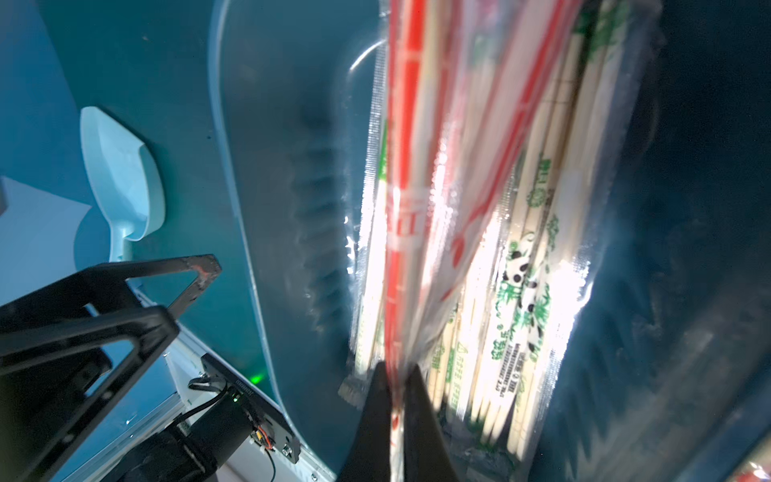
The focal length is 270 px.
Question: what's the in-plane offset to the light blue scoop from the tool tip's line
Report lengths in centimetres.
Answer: left 32.0cm, up 0.6cm

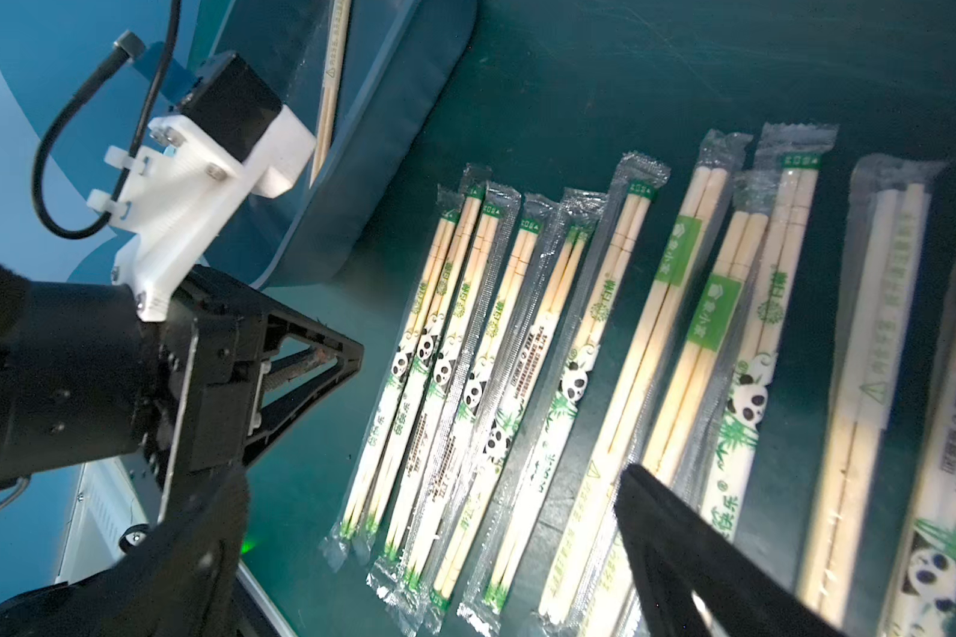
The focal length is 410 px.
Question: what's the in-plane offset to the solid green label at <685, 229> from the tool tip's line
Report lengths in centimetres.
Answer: right 11.1cm, up 2.6cm

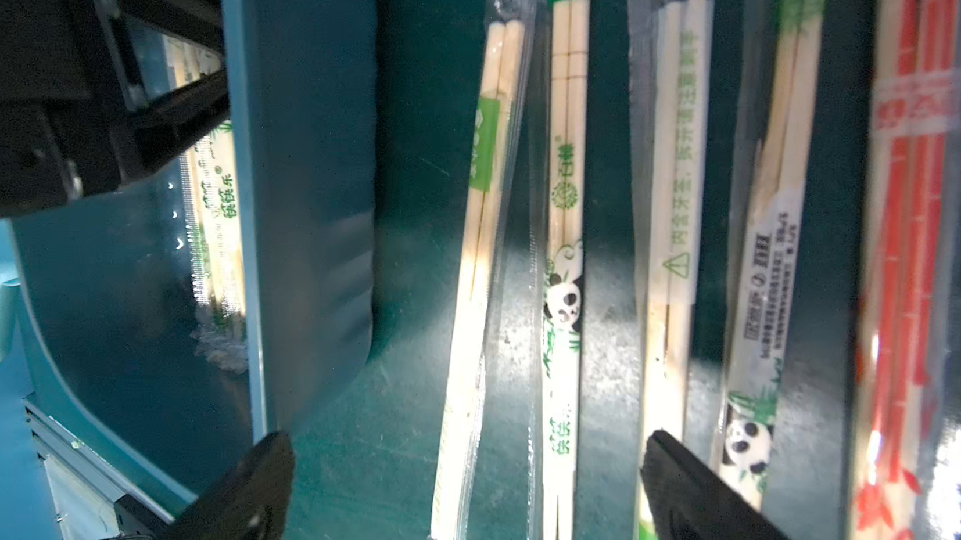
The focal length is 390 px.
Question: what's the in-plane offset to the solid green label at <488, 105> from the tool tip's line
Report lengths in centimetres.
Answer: right 0.8cm, up 6.9cm

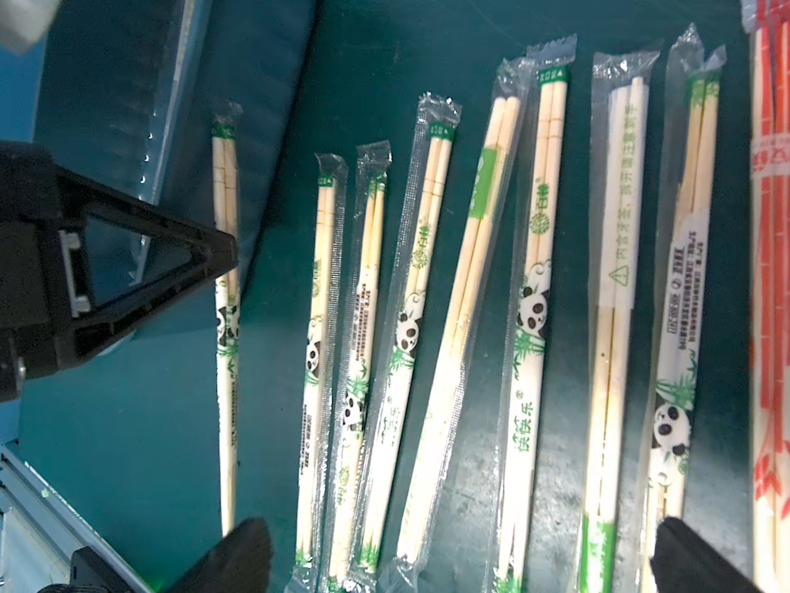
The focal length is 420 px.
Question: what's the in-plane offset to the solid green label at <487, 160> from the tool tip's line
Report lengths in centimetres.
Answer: right 1.4cm, up 6.3cm

